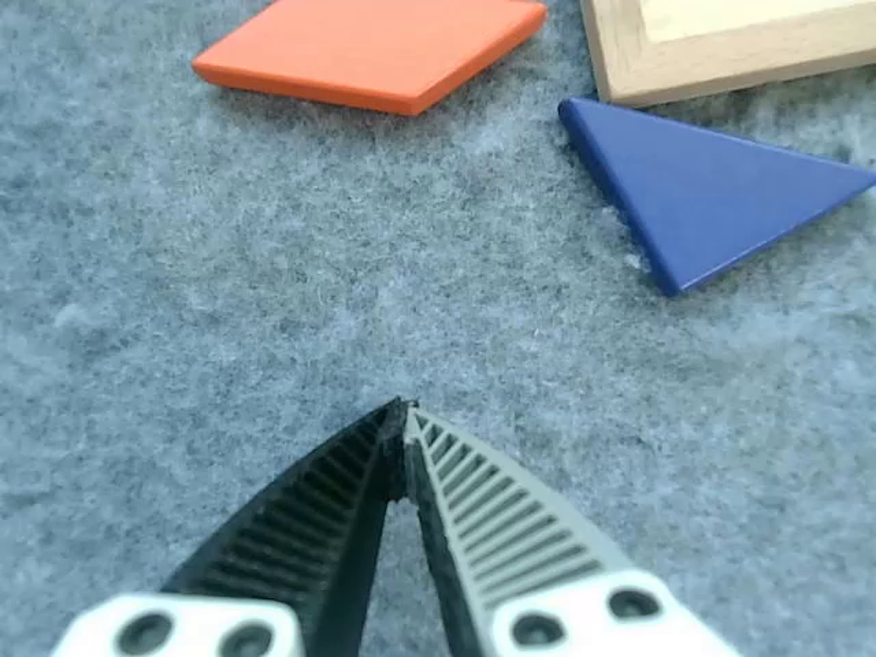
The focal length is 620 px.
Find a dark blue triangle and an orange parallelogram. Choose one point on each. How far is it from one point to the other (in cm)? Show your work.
Dark blue triangle: pixel (711, 192), depth ≈ 12.0 cm
Orange parallelogram: pixel (368, 48), depth ≈ 12.6 cm
Offset across the image ≈ 7.4 cm
Depth offset = 12.6 - 12.0 = 0.6 cm
Distance = √(offset across the image² + depth offset²) = √(7.4² + 0.6²) = 7.4 cm
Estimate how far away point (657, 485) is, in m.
0.125
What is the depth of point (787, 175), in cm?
11.9
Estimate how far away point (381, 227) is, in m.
0.133
